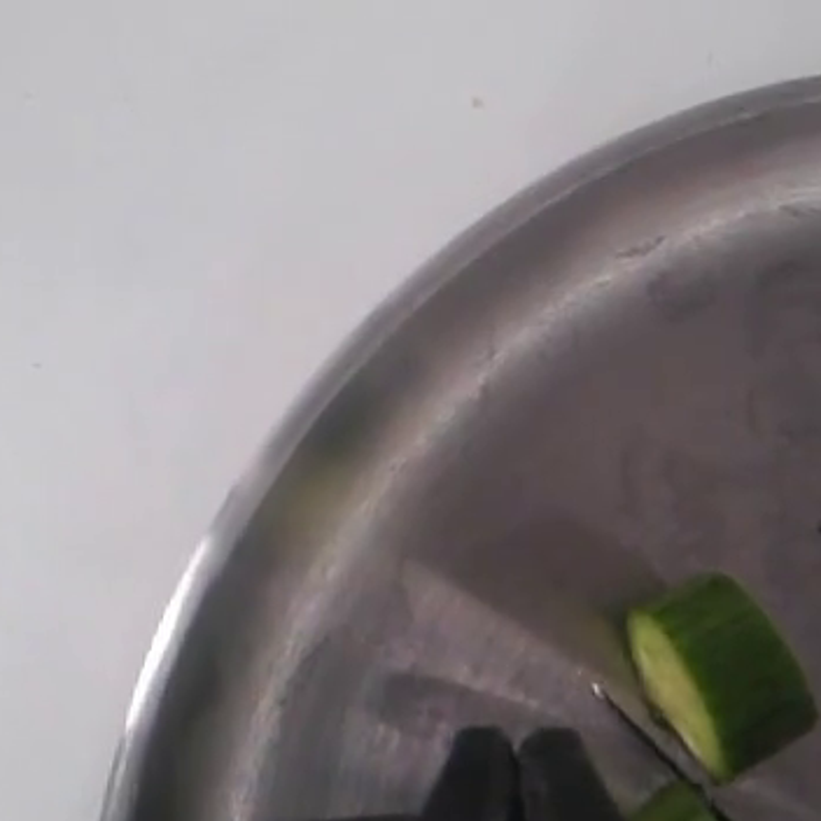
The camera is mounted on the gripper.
[request] What does the cut vegetable at (x=721, y=675) measure across?
[reply] 0.022 metres
[request] What is the distance between the camera and the cut vegetable at (x=721, y=675)?
[reply] 0.159 metres
